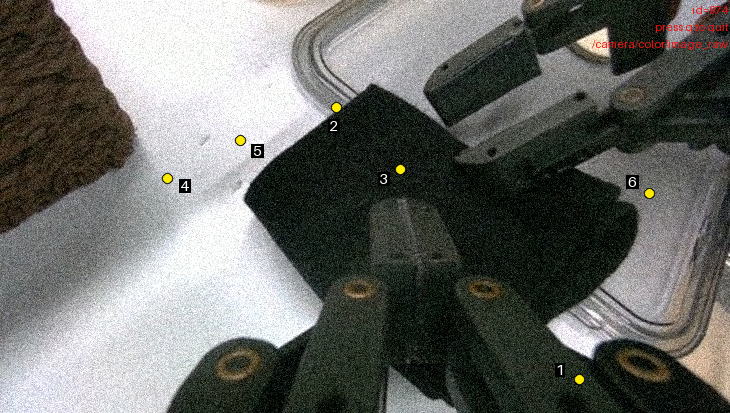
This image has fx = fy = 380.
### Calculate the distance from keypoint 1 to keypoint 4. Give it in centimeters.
12.9

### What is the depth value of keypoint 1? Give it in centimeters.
4.4

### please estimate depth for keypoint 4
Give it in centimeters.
12.8

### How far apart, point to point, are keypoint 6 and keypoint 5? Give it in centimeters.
18.2

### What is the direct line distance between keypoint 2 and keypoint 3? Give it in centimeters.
5.8

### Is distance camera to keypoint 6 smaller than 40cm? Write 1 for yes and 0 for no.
1

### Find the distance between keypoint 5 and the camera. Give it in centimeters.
13.9

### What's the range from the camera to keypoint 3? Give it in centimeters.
10.7

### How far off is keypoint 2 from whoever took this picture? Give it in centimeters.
15.2

